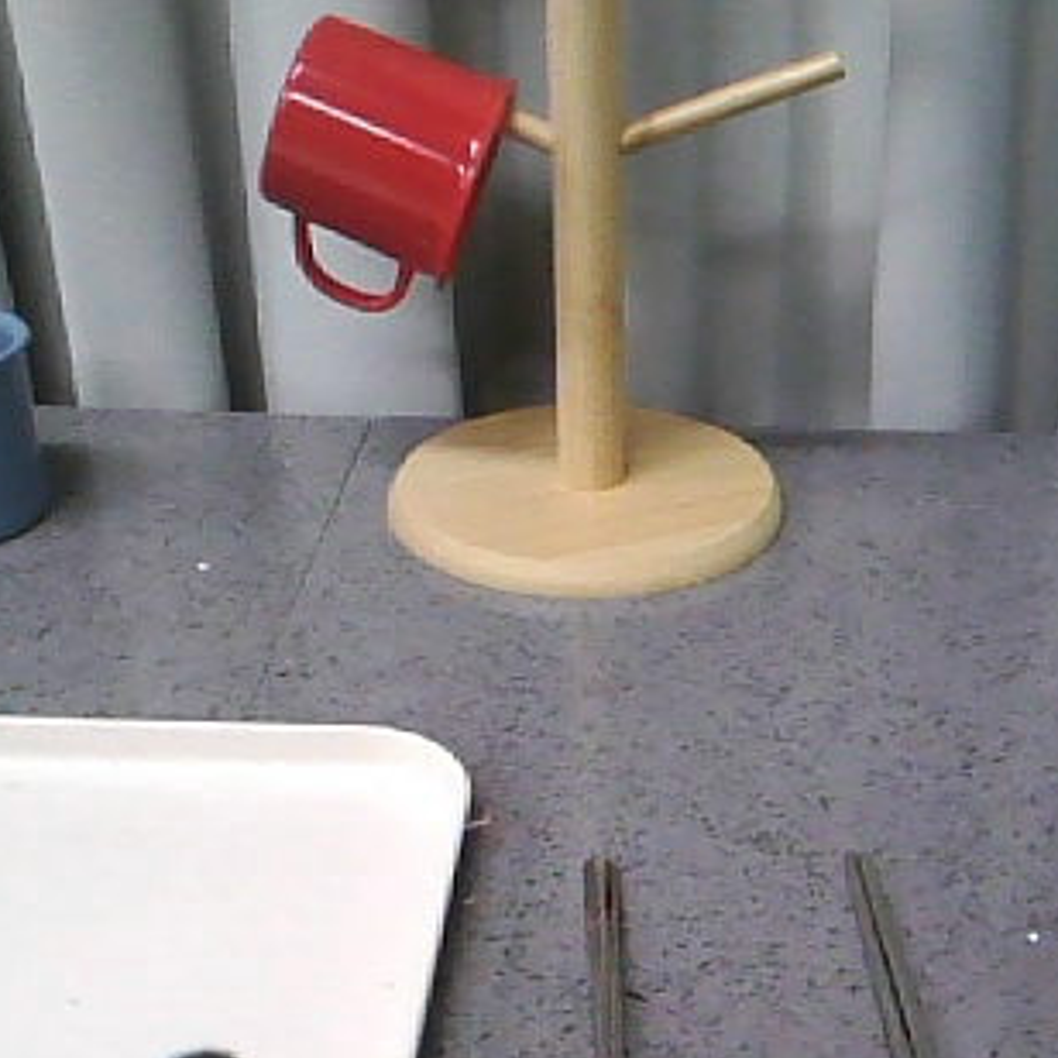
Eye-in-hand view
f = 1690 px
Do you know how wide the red mug is? Reply in plain English.

The width across the red mug works out to 0.068 metres.

How far away from the viewer does the wooden mug tree sit? Reply in plain English.

As far as I can tell, the wooden mug tree is 0.630 metres from the camera.

Find the real distance, not the image one, between the red mug seen at column 383, row 145 and the wooden mug tree seen at column 589, row 496. Reply in plain English.

The real-world distance between the red mug seen at column 383, row 145 and the wooden mug tree seen at column 589, row 496 is approximately 0.142 metres.

Depth estimate for the red mug, please. Reply in plain English.

Relative to the camera, the red mug sits at a depth of 0.556 metres.

